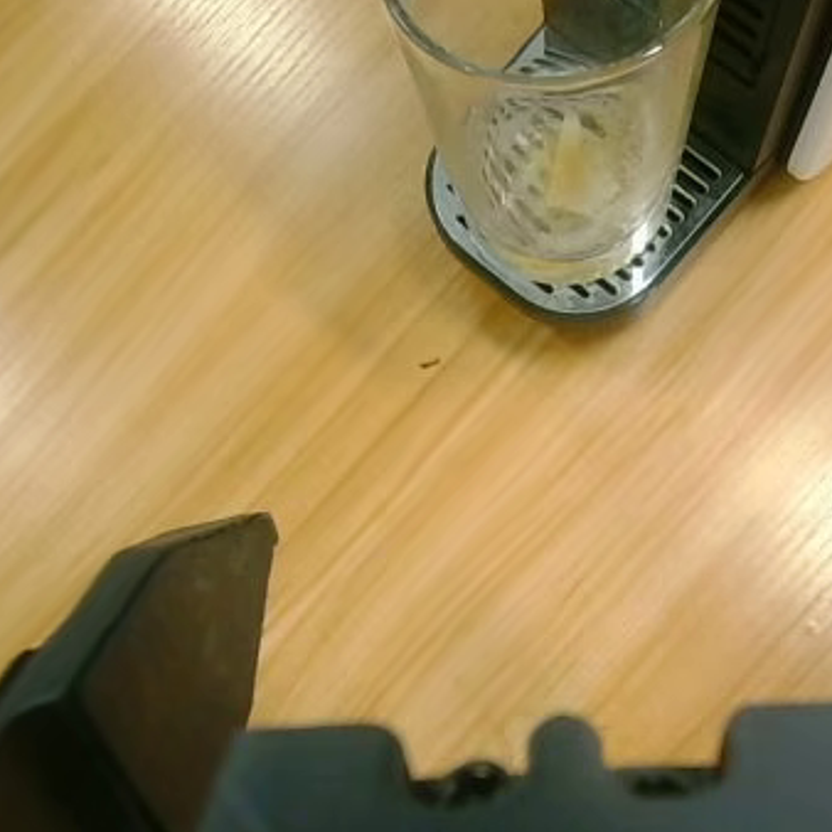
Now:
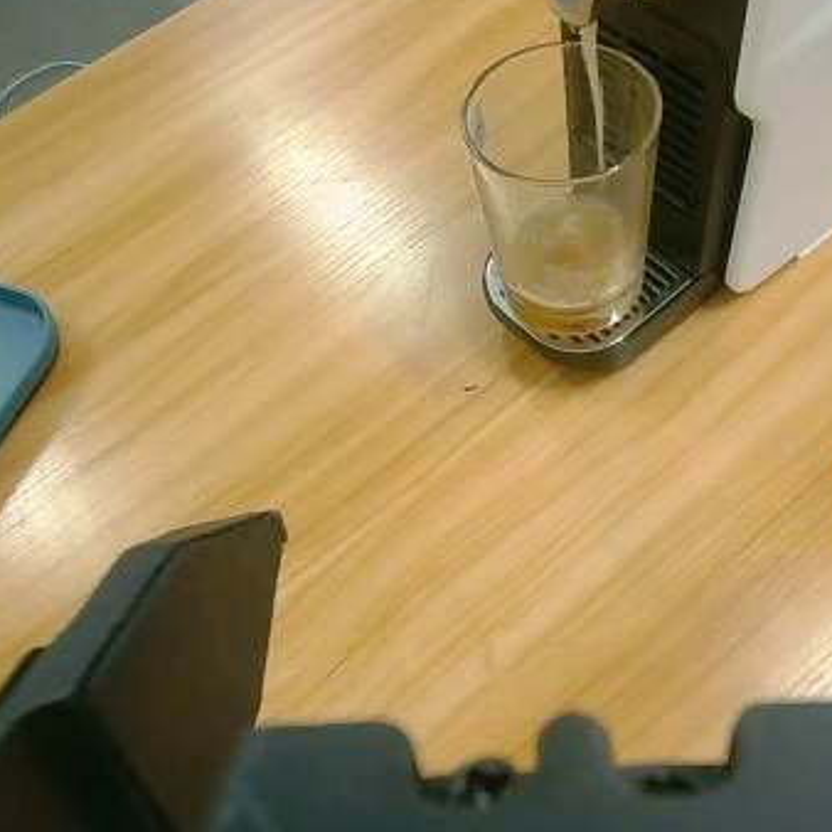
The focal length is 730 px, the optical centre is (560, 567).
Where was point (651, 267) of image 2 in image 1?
[686, 162]
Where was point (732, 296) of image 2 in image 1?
[793, 185]
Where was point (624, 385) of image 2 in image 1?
[645, 339]
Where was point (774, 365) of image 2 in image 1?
out of view
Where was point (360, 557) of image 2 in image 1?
[318, 631]
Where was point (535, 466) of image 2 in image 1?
[537, 477]
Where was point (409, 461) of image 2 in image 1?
[362, 483]
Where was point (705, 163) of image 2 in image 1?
out of view
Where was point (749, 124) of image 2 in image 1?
out of view
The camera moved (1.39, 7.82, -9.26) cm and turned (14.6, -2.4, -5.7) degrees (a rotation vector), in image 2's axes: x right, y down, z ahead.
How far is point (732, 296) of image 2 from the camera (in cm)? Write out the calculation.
Same point in image 1: (793, 185)
Lens distortion: small
With the camera's turn undone = (793, 185) rotated by (-14.6, 2.4, 5.7) degrees = (830, 418)
Disparity in y = 418 - 296 = 122 px
Pixels from centre = 418 - 567 = -149 px
Depth = (focal length · move down - pixels from centre · move ahead) / disparity = (730 · 7.82 - (-149) · (-9.26)) / 122 = (5708.6 - 1379.74) / 122 = 4328.86 / 122 = 35.5 cm
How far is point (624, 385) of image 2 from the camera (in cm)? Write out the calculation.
Same point in image 1: (645, 339)
Lens distortion: small
With the camera's turn undone = (645, 339) rotated by (-14.6, 2.4, 5.7) degrees = (684, 542)
Disparity in y = 542 - 385 = 157 px
Pixels from centre = 542 - 567 = -25 px
Depth = (focal length · move down - pixels from centre · move ahead) / disparity = (730 · 7.82 - (-25) · (-9.26)) / 157 = (5708.6 - 231.5) / 157 = 5477.1 / 157 = 34.9 cm
